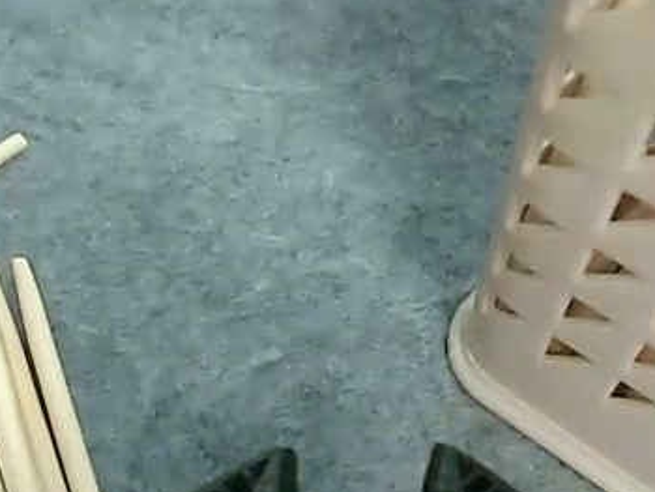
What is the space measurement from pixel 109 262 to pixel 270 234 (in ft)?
0.14

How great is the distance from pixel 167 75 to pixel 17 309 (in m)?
0.09

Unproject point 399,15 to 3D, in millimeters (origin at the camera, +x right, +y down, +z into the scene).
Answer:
(23, -74, 279)

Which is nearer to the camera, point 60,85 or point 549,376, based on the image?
point 549,376

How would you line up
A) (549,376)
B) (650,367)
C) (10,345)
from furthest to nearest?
(10,345) → (549,376) → (650,367)

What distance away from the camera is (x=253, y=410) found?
19.6 centimetres

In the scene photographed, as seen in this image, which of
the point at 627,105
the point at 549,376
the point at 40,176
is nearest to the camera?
the point at 627,105

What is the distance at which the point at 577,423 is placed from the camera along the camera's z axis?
183 millimetres

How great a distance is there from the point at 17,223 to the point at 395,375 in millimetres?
107

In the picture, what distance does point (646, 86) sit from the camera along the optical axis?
0.12m

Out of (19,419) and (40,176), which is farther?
(40,176)

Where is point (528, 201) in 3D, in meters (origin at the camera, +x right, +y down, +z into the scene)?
(0.035, -0.008, 0.148)

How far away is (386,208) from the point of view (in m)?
0.23

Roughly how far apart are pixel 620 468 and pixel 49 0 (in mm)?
219

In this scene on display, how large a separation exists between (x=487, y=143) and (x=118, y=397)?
0.415 ft

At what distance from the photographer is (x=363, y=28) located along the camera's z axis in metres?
0.28

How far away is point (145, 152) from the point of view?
24.1 cm

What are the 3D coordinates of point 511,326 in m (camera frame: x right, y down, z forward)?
(0.039, 0.017, 0.176)

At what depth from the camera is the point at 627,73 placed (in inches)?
4.56

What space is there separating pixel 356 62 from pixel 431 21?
1.25 inches

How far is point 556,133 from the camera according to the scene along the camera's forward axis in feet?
0.43

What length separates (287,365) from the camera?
0.20 m

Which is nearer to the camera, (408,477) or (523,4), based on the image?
(408,477)
